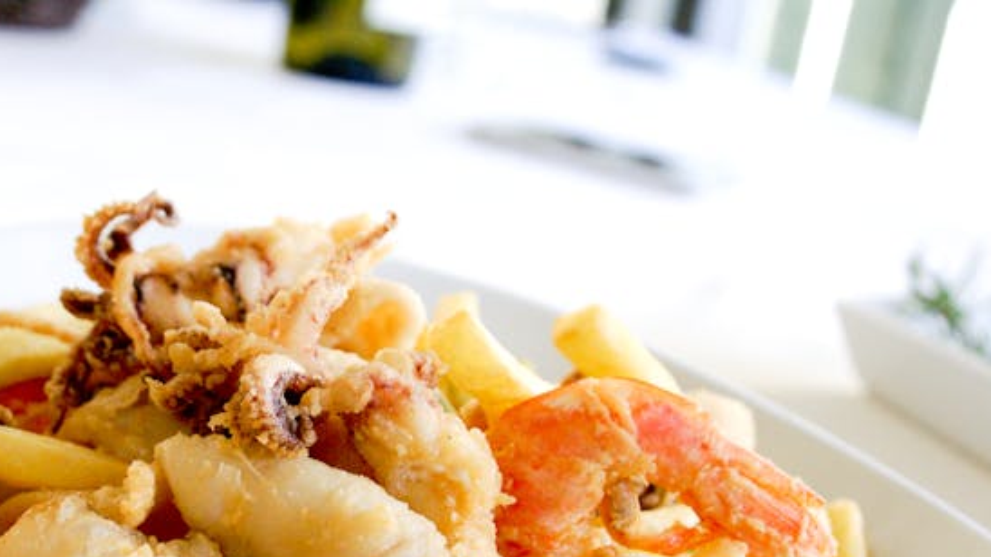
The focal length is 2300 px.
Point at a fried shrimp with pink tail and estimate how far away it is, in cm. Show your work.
Pixel: (608, 476)
Edge pixels: (503, 472), (825, 523)
Size in the image = √((825 - 503)² + (523 - 472)²) = 326 px
Actual size ≈ 7.0 cm
Distance from the camera = focal length · actual size / size in the image = 2300 · 7.0 / 326 = 49.4 cm
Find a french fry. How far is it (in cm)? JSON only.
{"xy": [26, 456], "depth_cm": 49.0}
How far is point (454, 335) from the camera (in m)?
0.528
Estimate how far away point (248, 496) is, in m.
0.458
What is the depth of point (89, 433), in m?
0.507
